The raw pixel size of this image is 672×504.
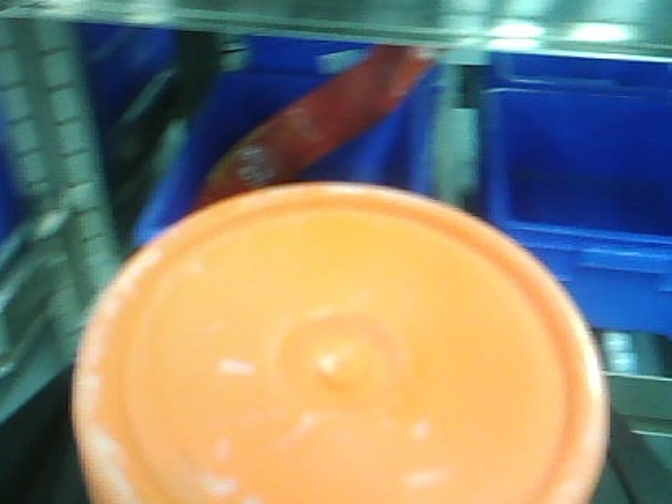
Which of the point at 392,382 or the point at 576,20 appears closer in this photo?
the point at 392,382

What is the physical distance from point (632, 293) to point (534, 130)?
10.33 inches

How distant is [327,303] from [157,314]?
1.8 centimetres

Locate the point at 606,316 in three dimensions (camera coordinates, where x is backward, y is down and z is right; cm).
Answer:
(-118.0, 9.0, 38.5)

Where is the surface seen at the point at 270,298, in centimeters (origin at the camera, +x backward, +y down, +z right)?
(-8.8, 0.5, -0.7)

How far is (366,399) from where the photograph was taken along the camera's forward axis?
81 mm

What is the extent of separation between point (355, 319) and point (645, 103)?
4.197ft

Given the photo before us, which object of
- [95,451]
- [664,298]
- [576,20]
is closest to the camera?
[95,451]

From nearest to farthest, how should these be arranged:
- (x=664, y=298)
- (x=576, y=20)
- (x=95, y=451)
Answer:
1. (x=95, y=451)
2. (x=576, y=20)
3. (x=664, y=298)

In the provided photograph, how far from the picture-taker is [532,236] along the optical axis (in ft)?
3.298

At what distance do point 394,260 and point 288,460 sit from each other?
0.027 meters

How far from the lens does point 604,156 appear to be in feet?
4.003

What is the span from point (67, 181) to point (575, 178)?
70.8 centimetres

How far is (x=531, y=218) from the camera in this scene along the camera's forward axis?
94.3 centimetres

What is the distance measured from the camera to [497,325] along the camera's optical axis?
0.088 m

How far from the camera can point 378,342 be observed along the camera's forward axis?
0.085 metres

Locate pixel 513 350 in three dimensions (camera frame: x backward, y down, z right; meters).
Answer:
(-0.086, 0.010, 0.018)

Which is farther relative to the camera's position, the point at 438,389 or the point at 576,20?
the point at 576,20

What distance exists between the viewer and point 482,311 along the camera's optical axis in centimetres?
8.9

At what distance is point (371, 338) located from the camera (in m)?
0.085

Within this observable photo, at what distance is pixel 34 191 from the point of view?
963 millimetres

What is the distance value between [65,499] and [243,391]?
2.5 cm
